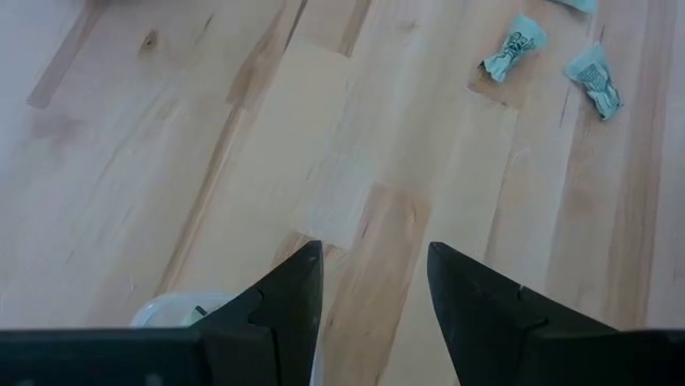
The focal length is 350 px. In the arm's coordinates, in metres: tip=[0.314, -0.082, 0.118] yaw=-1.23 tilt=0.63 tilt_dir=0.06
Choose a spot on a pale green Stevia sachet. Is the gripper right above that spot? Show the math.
Pale green Stevia sachet: at (527, 36)
Spot straight below the gripper: (327, 272)
Gap right in the image ≈ 0.144 m
Gap up in the image ≈ 0.169 m
Image right, in the arm's axes = (cos(yaw), sin(yaw)) = (cos(-1.23), sin(-1.23)) = (0.334, -0.942)
Image up, in the arm's axes = (-sin(yaw), cos(yaw)) = (0.942, 0.334)
Move = gap right × image right + gap up × image up = 0.144 × (0.334, -0.942) + 0.169 × (0.942, 0.334) = (0.207, -0.079) m
Goal = tip + move = (0.314, -0.082) + (0.207, -0.079) = (0.521, -0.161) m
Distance to move = √(0.207² + (-0.079)²) = 0.222 m
Lined up (within 0.02 m)? 0.222 ≥ 0.02, so no
